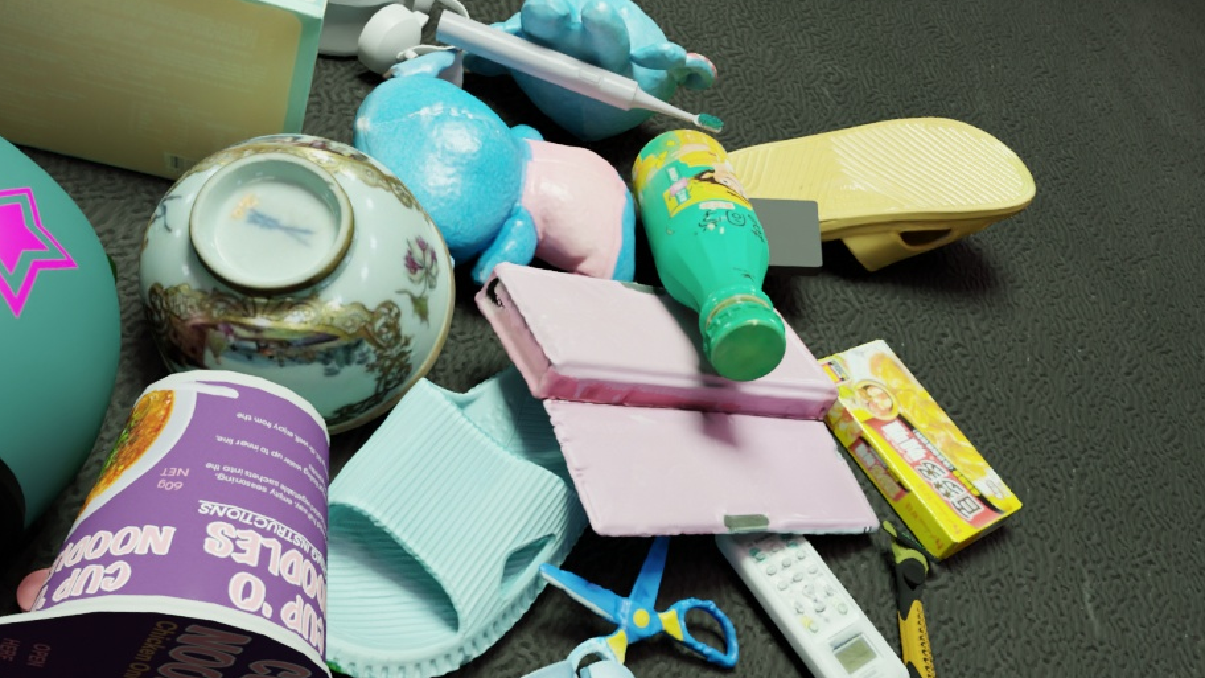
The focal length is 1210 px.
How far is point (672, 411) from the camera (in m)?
0.681
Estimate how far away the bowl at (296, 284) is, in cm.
60.4
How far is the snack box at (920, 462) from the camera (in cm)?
80.1
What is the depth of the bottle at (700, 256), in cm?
72.6
